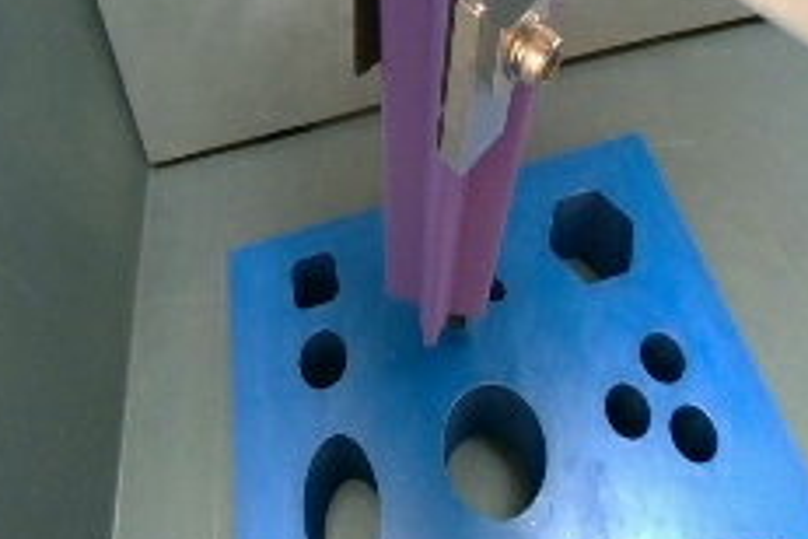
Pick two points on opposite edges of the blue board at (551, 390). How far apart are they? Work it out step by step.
True size: about 23.2 cm
Endpoints: (236, 390), (764, 390)
Apparent size = 764 - 236 = 528 px
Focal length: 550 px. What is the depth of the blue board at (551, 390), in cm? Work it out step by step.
Depth = focal length * true size / apparent size = 550 * 23.2 / 528 = 24.2 cm
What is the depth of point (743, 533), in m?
0.208
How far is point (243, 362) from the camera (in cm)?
26.0
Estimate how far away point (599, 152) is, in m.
0.297
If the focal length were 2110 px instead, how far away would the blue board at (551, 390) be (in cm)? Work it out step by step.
Depth = focal length * true size / apparent size = 2110 * 23.2 / 528 = 92.7 cm
